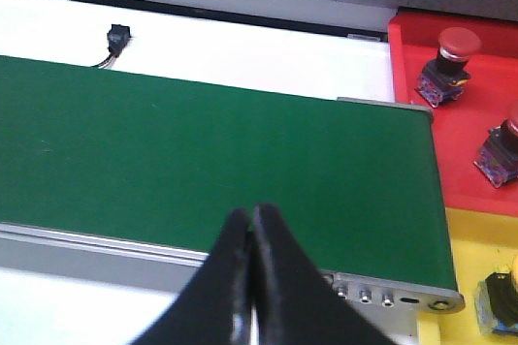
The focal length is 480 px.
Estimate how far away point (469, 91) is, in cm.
50.5
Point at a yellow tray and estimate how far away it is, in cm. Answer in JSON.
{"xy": [487, 240], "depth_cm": 38.7}
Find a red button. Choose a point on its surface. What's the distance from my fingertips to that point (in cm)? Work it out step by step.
Where the fingertips would meet: at (260, 244), depth ≈ 11.7 cm
Red button: at (457, 40), depth ≈ 44.1 cm
Forward = object depth - fingertip depth = 44.1 - 11.7 = 32.4 cm
Right of the fingertips ≈ 18.9 cm
Down from the fingertips ≈ -9.9 cm
Total distance = √(forward² + right² + down²) = √(32.4² + 18.9² + (-9.9)²) = 38.8 cm
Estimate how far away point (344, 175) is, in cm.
34.6
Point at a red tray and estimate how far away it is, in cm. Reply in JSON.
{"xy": [517, 66], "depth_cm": 53.6}
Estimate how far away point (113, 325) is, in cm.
33.5
